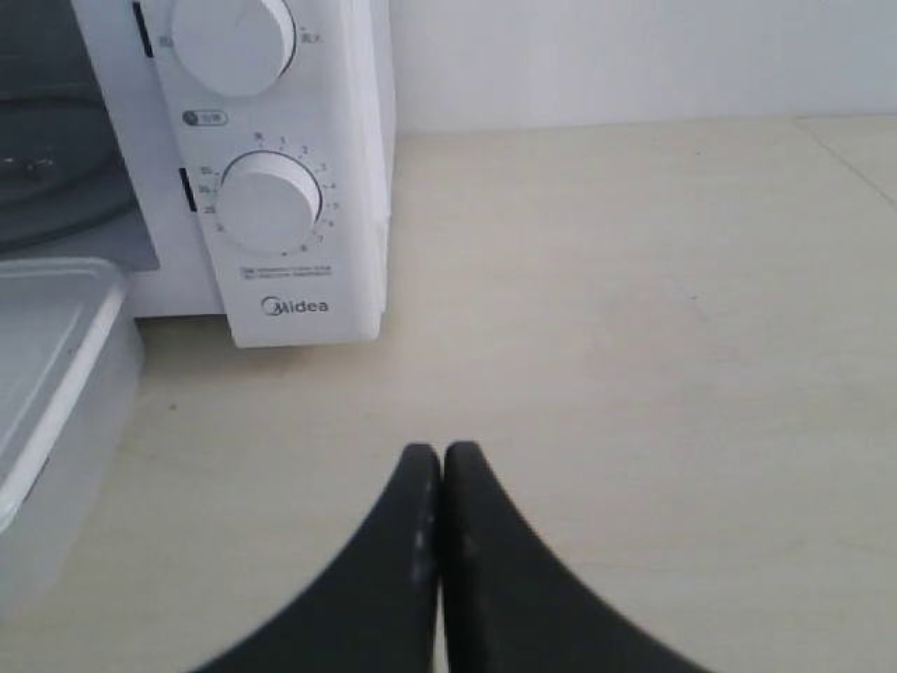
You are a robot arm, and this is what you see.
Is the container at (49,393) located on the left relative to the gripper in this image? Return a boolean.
true
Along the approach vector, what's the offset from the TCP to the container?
163 millimeters
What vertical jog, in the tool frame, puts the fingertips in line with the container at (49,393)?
down 65 millimeters
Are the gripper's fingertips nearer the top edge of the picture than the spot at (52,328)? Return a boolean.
false
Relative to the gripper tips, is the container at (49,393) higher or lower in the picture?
higher
